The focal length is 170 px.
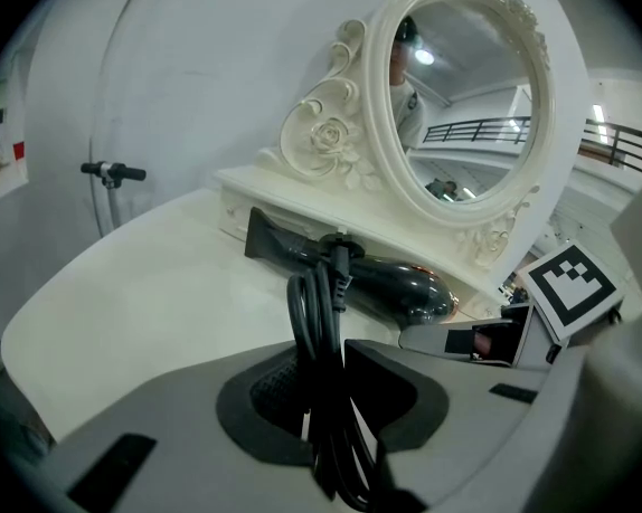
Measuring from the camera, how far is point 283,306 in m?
0.188

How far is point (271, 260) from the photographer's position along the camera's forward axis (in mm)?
202

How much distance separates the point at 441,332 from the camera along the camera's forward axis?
113mm

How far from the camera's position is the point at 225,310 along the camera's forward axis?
0.157 m

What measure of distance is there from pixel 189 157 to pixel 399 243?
1.518 ft

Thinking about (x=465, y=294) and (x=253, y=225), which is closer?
(x=253, y=225)

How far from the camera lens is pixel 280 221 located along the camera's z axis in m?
0.225

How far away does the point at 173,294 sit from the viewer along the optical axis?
0.141 metres

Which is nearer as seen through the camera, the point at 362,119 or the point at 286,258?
the point at 286,258

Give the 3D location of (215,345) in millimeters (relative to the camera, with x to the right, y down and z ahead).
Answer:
(-94, 79, 127)

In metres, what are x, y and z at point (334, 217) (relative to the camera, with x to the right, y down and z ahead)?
(0.018, -0.052, 0.218)

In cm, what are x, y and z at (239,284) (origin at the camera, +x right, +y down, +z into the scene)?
(-9.6, 3.3, 18.8)

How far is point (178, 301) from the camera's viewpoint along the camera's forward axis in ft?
0.455

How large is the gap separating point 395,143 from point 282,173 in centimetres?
21.2

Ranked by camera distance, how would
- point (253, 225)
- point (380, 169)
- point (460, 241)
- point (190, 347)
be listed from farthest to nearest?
point (460, 241) → point (380, 169) → point (253, 225) → point (190, 347)

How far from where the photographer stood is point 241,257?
0.219m

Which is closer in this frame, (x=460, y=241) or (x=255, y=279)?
(x=255, y=279)

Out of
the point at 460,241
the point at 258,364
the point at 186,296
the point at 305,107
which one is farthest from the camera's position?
the point at 460,241

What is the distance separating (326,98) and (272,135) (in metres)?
0.115

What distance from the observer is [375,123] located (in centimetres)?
23.3

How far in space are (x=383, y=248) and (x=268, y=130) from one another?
0.965ft

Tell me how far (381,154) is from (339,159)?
7.7cm

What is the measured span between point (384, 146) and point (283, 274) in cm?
27.1
